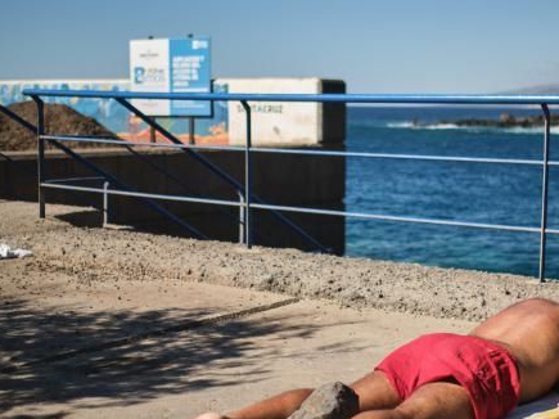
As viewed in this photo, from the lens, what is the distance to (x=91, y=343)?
15.5 feet

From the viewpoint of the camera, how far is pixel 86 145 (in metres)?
19.4

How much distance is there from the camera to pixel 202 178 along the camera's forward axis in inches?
678

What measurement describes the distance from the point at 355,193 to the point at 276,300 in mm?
50061

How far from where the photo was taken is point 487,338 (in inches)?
145

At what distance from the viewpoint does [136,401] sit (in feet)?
12.6

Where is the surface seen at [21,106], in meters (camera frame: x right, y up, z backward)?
(-6.29, 2.53, -22.76)

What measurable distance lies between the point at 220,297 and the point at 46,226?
9.01 feet

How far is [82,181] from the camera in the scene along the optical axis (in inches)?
559

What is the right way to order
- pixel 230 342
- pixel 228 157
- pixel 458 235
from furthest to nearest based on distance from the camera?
1. pixel 458 235
2. pixel 228 157
3. pixel 230 342

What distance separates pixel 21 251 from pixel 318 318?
295 cm

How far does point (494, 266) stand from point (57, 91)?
800 inches

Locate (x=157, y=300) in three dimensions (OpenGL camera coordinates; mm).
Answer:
(-758, -567, -5720)

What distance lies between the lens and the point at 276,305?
5.58 m

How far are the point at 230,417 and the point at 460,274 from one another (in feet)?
9.67

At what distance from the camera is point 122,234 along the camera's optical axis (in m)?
7.61

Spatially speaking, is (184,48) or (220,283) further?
(184,48)

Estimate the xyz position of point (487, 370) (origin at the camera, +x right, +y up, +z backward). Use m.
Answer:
(0.79, -0.61, -3.37)

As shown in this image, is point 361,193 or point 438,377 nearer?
point 438,377

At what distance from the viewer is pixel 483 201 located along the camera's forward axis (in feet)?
172

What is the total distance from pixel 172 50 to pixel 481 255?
1388cm

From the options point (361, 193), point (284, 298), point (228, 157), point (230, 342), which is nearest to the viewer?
point (230, 342)
